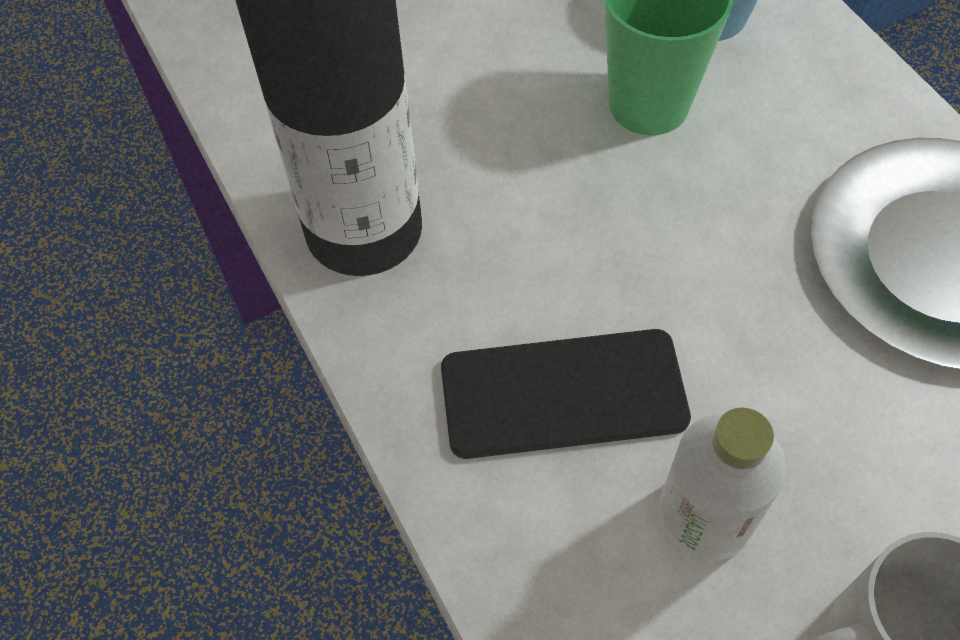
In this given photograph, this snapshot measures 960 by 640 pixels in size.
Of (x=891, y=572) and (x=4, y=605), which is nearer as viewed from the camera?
(x=891, y=572)

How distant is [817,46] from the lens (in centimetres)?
85.9

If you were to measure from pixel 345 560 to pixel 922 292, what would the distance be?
915 millimetres

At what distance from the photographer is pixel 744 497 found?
22.20 inches

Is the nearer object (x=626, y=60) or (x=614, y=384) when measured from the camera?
(x=614, y=384)

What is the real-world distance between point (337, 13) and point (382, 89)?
0.07m

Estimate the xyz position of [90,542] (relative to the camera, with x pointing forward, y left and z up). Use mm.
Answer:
(1441, 539, -308)

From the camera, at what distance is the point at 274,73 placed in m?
0.59

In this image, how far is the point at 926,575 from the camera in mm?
612

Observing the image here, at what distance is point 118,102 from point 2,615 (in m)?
0.90

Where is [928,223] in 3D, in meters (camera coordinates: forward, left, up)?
(0.763, -0.329, 0.071)

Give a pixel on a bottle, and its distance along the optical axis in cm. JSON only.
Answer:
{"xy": [721, 484], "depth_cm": 56.3}

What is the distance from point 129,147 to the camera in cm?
179.5

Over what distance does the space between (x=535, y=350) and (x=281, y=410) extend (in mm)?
895

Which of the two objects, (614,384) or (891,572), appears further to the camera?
(614,384)

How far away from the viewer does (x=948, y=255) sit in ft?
2.46

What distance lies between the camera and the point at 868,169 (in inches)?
30.65

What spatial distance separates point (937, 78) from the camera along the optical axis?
1834 millimetres
